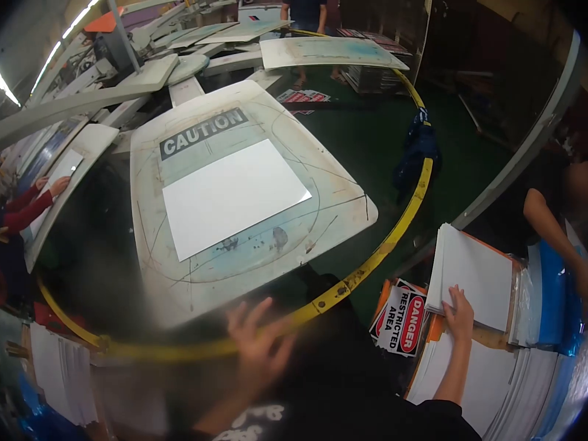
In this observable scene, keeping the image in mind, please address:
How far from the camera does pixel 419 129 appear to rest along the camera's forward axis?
0.954m

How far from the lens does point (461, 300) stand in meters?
0.404

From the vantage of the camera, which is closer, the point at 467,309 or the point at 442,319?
the point at 467,309

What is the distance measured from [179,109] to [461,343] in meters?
1.227

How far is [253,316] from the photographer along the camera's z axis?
0.950 feet

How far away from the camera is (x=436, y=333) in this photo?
0.434m

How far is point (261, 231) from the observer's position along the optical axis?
20.15 inches

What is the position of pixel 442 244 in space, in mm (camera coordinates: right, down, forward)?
(428, 66, 547)

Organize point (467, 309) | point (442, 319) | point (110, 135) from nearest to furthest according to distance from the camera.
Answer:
point (467, 309) < point (442, 319) < point (110, 135)

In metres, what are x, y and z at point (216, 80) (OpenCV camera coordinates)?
(-0.640, -1.185, 1.547)

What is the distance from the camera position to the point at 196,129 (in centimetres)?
70.9

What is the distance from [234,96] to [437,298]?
995 mm

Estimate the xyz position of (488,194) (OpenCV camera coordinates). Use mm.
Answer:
(482, -67, 400)

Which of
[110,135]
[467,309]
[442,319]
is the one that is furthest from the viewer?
[110,135]

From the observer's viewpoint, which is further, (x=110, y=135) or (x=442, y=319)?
(x=110, y=135)

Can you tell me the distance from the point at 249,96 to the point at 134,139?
0.524 meters

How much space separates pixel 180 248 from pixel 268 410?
0.400m

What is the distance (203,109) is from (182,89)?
0.346 metres

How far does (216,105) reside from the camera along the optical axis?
78.0 cm

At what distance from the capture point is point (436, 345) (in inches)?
16.17

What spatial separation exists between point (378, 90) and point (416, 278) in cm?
187.3

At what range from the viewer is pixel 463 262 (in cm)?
51.6
